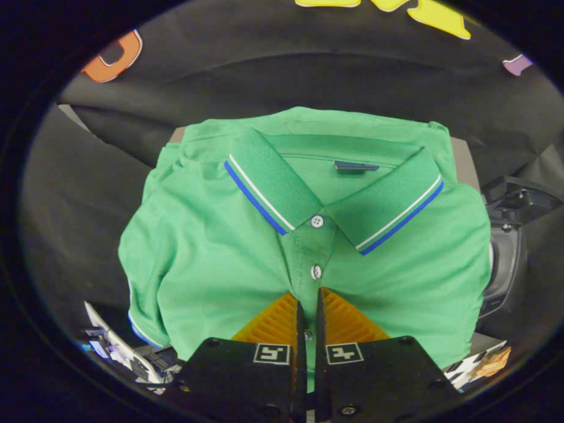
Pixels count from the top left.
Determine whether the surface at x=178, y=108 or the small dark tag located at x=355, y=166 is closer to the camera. small dark tag located at x=355, y=166
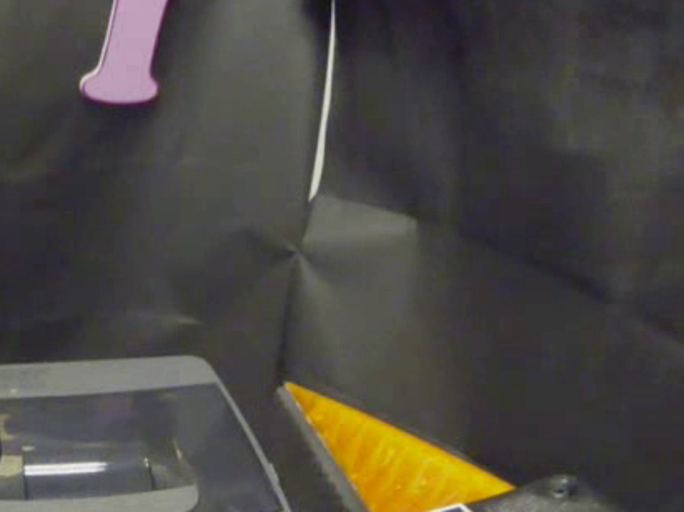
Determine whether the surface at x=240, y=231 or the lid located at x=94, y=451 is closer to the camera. lid located at x=94, y=451
